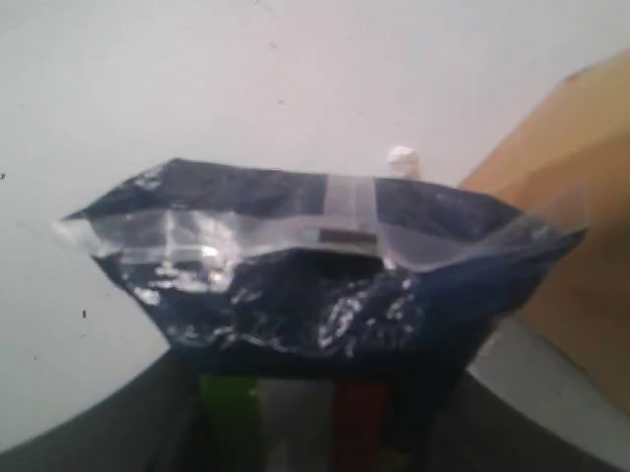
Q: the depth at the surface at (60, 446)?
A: Around 2.5 inches.
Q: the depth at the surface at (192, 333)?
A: Around 2.7 inches.
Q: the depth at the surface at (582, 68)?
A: Around 13.1 inches.
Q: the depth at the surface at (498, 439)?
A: Around 2.8 inches.
